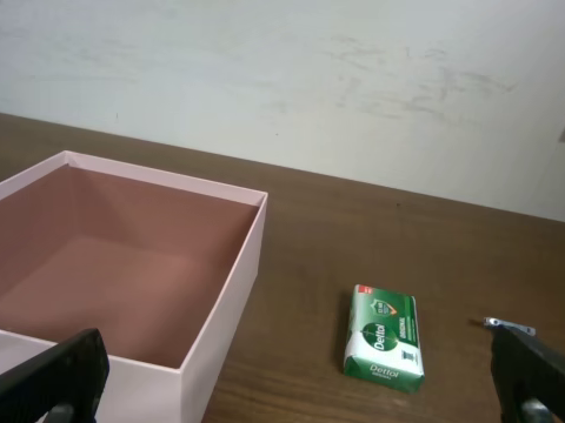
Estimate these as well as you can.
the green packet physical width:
5.5 centimeters
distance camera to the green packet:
28.6 centimeters
